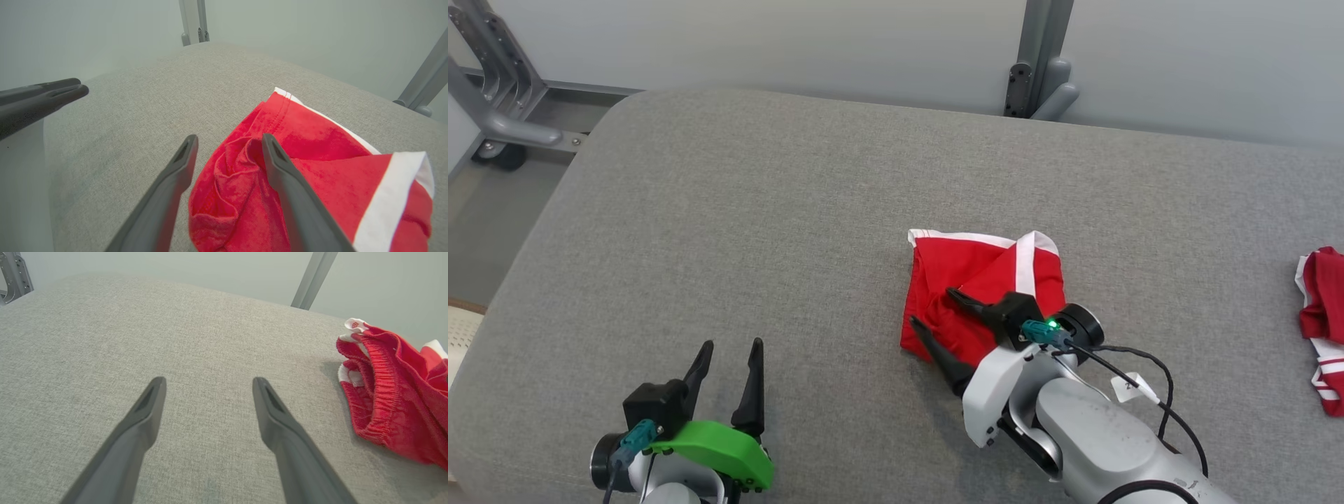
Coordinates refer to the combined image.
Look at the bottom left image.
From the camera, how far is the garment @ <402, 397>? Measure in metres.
about 0.184 m
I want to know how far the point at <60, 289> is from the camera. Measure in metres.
about 0.320 m
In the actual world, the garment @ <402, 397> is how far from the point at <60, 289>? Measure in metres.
about 0.457 m
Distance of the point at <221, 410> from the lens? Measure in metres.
about 0.198 m
